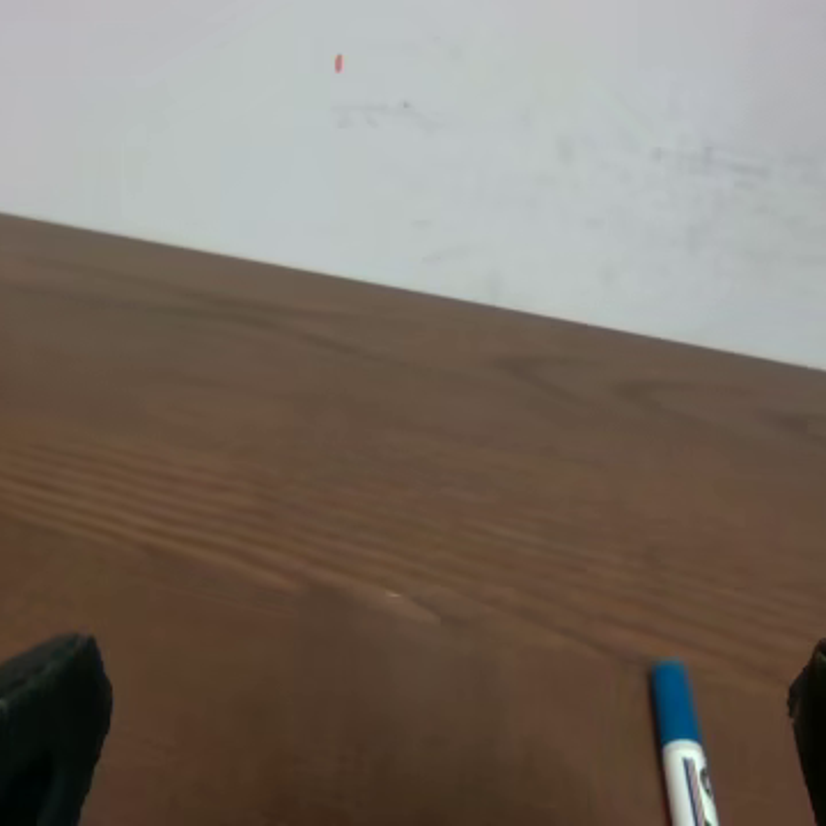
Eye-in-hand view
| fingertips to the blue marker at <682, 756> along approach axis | 11.3 cm |
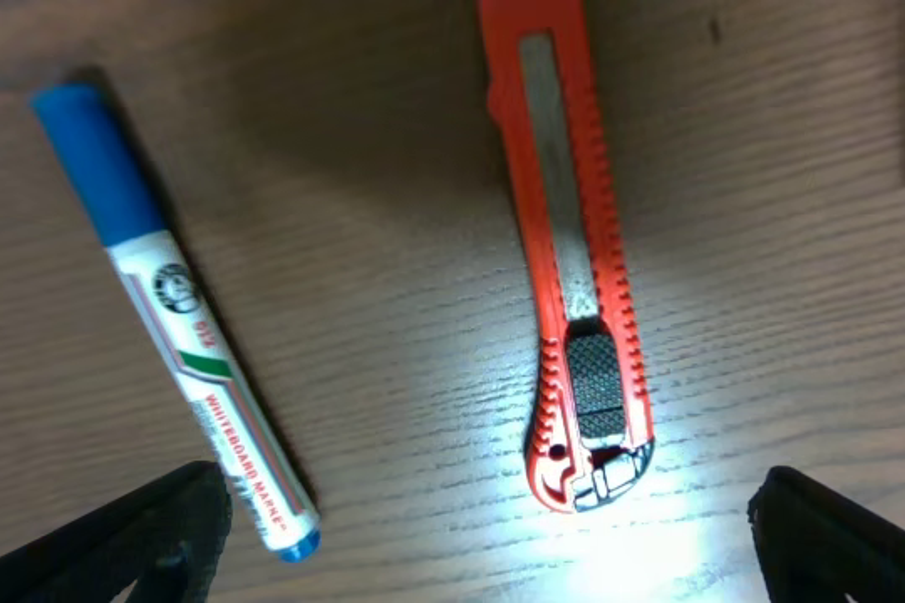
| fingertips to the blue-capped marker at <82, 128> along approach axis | 6.3 cm |
